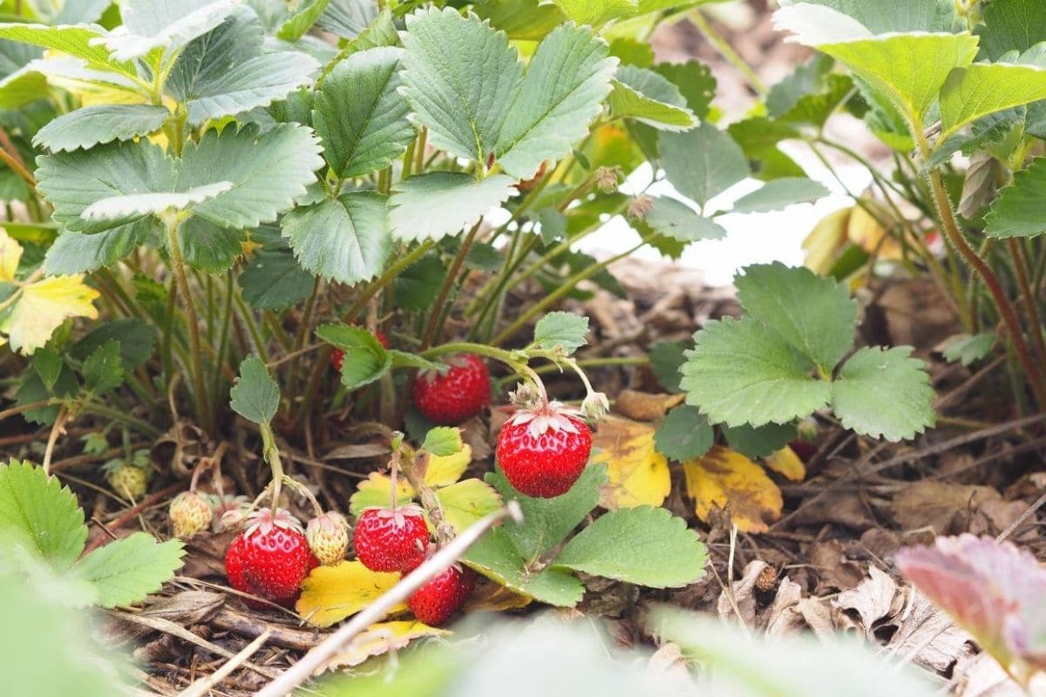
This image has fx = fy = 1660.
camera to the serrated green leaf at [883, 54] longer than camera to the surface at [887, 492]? no
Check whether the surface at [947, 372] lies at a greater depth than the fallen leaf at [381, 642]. yes
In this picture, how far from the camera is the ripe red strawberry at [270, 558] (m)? About 0.496 meters from the camera.
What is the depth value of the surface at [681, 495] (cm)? Around 60.0 centimeters.
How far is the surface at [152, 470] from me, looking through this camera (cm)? Roughly 58.7 centimeters.
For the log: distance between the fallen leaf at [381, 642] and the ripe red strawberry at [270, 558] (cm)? Roughly 4.4 centimeters.
